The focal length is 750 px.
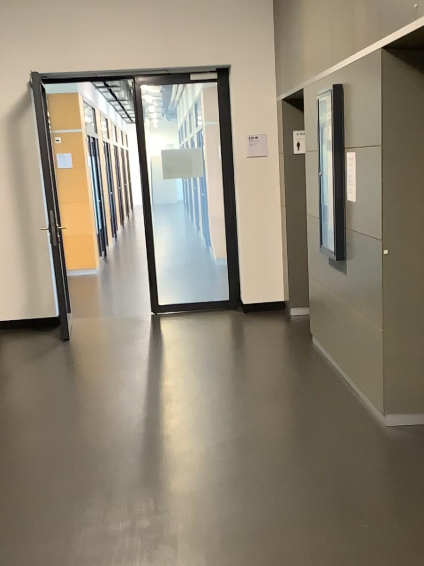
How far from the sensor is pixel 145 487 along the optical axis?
3.64m

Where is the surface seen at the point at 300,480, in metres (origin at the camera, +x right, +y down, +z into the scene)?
(0.43, 0.97, 3.63)

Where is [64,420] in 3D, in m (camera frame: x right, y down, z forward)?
(-0.93, 0.87, 4.69)

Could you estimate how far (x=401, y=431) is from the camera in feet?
13.8

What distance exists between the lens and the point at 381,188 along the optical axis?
13.5ft

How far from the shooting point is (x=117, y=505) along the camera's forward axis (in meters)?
3.47

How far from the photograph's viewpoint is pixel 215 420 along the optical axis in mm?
4552

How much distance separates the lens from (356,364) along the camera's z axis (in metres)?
4.76

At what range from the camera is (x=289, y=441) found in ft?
13.6

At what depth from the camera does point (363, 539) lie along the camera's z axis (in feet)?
9.89

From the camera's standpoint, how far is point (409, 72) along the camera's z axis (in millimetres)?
3974
